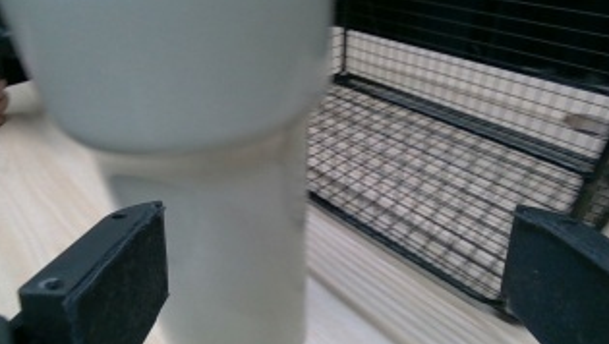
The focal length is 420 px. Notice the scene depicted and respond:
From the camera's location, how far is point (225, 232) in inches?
5.81

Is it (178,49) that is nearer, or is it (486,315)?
(178,49)

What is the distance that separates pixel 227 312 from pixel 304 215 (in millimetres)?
51

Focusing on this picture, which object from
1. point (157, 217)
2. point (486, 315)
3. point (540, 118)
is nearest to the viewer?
point (157, 217)

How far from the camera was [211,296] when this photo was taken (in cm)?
16.3

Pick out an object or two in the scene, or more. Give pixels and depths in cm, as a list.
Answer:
- tumbler (203, 171): 13.1 cm

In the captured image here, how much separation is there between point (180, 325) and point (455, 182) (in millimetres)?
248

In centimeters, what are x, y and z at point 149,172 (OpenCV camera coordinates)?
(-4.9, 0.0, 13.1)

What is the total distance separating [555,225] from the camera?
0.270 feet

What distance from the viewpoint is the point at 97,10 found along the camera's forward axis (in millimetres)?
100

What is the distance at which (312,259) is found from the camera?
27.3 cm

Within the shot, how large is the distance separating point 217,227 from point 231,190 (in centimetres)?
1.6

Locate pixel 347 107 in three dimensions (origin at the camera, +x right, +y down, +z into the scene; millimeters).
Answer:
(45, -69, 458)

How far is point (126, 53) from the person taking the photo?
106 mm

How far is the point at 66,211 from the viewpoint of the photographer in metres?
0.318

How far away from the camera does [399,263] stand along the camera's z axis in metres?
0.269

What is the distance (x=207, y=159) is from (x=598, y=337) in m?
0.103

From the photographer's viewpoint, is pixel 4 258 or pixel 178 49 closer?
pixel 178 49
